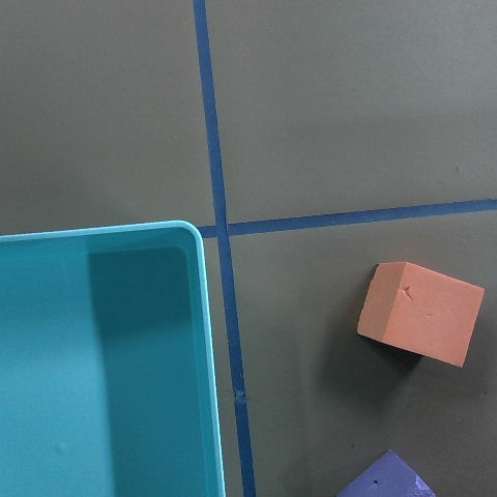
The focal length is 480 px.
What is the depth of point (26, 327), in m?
0.377
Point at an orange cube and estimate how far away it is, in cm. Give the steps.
Location: (421, 311)
Endpoints: (409, 349), (433, 271)
Size in pixels = sqrt((433 - 409)**2 + (349 - 271)**2) = 82 px
Physical size ~ 5.9 cm
Depth = focal length * physical size / size in pixels = 480 * 5.9 / 82 = 34.5 cm
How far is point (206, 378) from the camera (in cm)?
30.3
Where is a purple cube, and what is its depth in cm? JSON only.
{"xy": [389, 476], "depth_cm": 37.3}
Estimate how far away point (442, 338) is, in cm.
34.8
